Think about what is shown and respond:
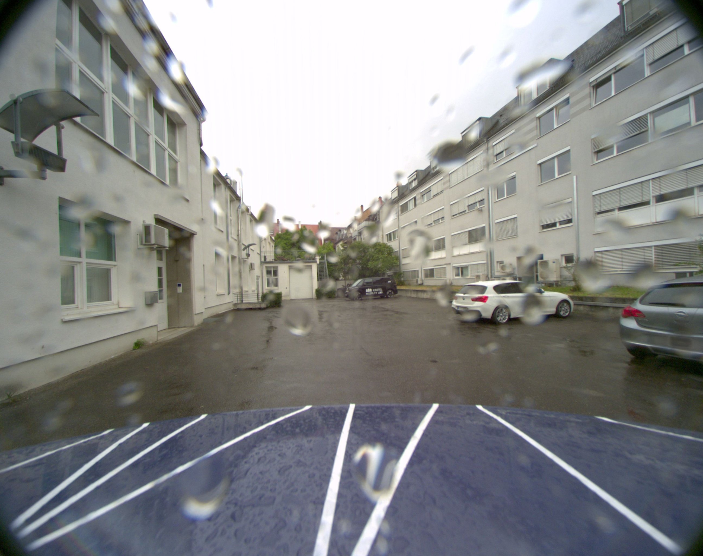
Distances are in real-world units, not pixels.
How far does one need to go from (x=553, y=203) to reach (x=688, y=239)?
6071 mm

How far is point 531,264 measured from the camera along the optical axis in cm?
1819

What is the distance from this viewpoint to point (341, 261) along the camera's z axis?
32627 millimetres

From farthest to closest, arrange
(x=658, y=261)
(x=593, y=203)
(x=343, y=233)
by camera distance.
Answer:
(x=343, y=233), (x=593, y=203), (x=658, y=261)

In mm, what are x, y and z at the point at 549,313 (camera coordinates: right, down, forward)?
(6723, 1112, 8462)

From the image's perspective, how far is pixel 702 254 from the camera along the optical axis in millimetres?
8881

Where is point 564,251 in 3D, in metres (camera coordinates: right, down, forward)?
(12.74, -1.76, 14.83)

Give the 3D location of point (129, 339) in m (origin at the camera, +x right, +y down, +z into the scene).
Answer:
(-5.30, 1.39, 5.87)

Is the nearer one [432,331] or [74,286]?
[74,286]

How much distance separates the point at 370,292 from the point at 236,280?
416 inches

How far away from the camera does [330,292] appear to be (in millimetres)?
24766

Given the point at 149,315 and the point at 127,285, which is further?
the point at 149,315

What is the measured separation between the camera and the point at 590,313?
9152 mm

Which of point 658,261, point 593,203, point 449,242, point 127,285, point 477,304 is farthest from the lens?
point 449,242

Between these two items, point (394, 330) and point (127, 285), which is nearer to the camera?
point (127, 285)

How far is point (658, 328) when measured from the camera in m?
3.84

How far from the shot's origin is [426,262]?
28892 millimetres

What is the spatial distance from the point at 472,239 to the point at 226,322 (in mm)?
20846

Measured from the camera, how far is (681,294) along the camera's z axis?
3893 mm

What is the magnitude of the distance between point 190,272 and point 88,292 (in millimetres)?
3592

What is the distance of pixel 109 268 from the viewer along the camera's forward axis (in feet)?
18.8

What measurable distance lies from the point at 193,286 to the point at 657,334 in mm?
11996

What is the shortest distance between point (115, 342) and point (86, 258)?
1953 millimetres
